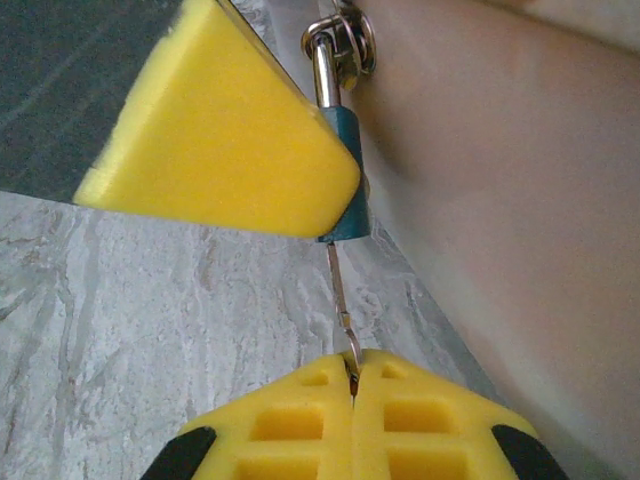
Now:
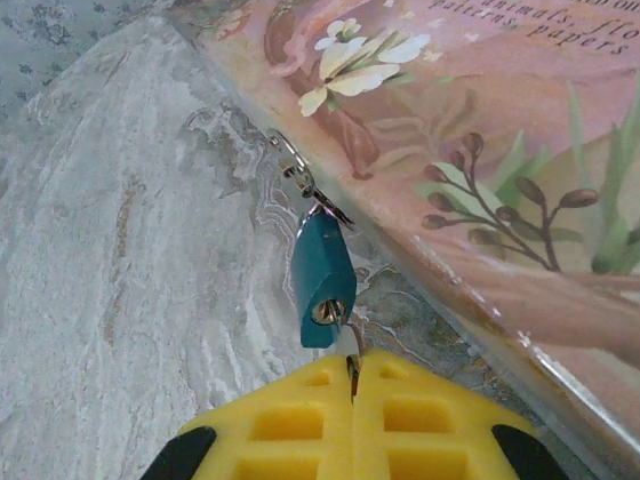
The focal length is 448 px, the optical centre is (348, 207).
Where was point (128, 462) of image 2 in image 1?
[238, 381]
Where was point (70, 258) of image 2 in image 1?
[158, 222]
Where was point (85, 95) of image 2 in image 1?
hidden
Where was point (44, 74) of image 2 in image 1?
hidden
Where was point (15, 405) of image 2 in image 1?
[121, 341]
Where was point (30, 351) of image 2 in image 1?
[129, 298]
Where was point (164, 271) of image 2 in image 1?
[253, 228]
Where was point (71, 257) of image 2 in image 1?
[159, 221]
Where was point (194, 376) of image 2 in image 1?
[293, 311]
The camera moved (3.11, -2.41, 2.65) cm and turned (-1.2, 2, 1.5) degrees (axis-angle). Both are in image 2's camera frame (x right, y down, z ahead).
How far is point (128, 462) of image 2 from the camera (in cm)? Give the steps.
Match in image 1: (238, 381)
Lens distortion: small
With the camera's turn undone = (238, 381) rotated by (1.2, -2, -1.5) degrees = (227, 375)
Parallax in x = 227 - 128 = 99 px
Pixels from centre = 227 - 348 = -121 px
Depth = (focal length × move right - pixels from centre × move ahead) / parallax = (448 × 3.11 - (-121) × 2.65) / 99 = (1393.28 - (-320.65)) / 99 = 1713.93 / 99 = 17.3 cm
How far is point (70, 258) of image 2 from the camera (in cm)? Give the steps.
Match in image 1: (158, 222)
Lens distortion: small
With the camera's turn undone = (158, 222) rotated by (1.2, -2, -1.5) degrees = (140, 218)
Parallax in x = 140 - 70 = 70 px
Pixels from centre = 140 - 348 = -208 px
Depth = (focal length × move right - pixels from centre × move ahead) / parallax = (448 × 3.11 - (-208) × 2.65) / 70 = (1393.28 - (-551.2)) / 70 = 1944.48 / 70 = 27.8 cm
